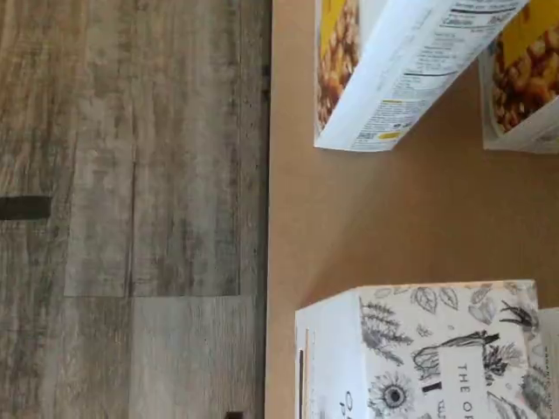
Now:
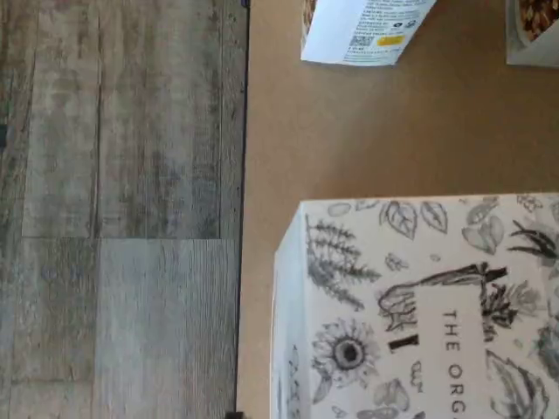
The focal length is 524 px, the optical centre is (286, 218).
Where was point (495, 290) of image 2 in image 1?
[492, 349]
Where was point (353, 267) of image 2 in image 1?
[394, 334]
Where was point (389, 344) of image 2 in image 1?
[422, 389]
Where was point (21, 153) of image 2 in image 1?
[64, 222]
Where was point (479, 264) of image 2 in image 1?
[480, 332]
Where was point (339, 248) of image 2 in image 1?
[384, 321]
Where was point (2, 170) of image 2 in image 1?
[46, 237]
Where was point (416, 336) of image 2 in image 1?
[440, 383]
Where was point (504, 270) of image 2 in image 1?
[497, 335]
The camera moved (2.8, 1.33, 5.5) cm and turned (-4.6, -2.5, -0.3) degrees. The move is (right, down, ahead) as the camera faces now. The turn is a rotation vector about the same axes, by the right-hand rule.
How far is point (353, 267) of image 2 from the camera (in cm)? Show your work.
In image 1: (394, 334)
Lens distortion: small
With the camera's turn undone = (394, 334) rotated by (4.6, 2.5, 0.3) degrees = (416, 292)
Disparity in x = 416 - 353 = 63 px
Pixels from centre = 416 - 286 = 130 px
Depth = (focal length * move right - pixels from centre * move ahead) / disparity = (524 * 2.8 - 130 * 5.5) / 63 = (1467.2 - 715) / 63 = 752.2 / 63 = 11.9 cm
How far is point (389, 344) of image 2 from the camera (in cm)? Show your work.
In image 1: (422, 389)
Lens distortion: small
With the camera's turn undone = (422, 389) rotated by (4.6, 2.5, 0.3) degrees = (443, 346)
Disparity in x = 443 - 389 = 54 px
Pixels from centre = 443 - 286 = 157 px
Depth = (focal length * move right - pixels from centre * move ahead) / disparity = (524 * 2.8 - 157 * 5.5) / 54 = (1467.2 - 863.5) / 54 = 603.7 / 54 = 11.2 cm
